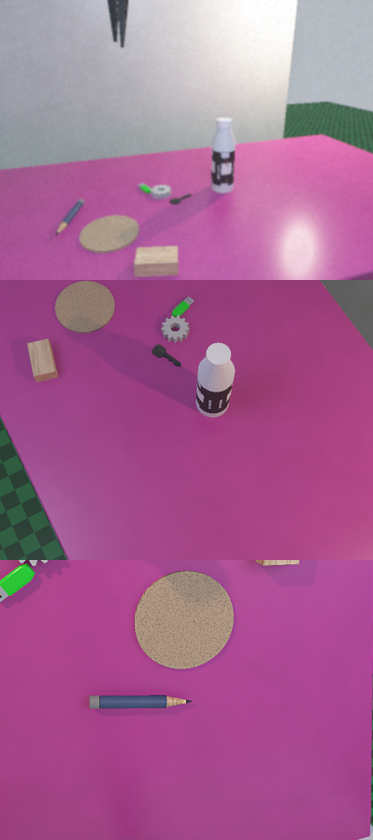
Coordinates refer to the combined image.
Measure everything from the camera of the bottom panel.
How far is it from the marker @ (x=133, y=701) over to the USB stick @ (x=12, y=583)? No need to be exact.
Around 6 inches.

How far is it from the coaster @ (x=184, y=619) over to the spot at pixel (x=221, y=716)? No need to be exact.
Around 5 inches.

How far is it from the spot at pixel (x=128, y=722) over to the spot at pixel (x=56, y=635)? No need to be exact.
Around 5 inches.

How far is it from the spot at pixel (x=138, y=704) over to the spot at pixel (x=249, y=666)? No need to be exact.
Around 5 inches.

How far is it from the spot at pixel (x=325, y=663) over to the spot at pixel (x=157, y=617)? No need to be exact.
Around 7 inches.

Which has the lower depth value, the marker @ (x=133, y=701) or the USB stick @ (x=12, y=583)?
The USB stick.

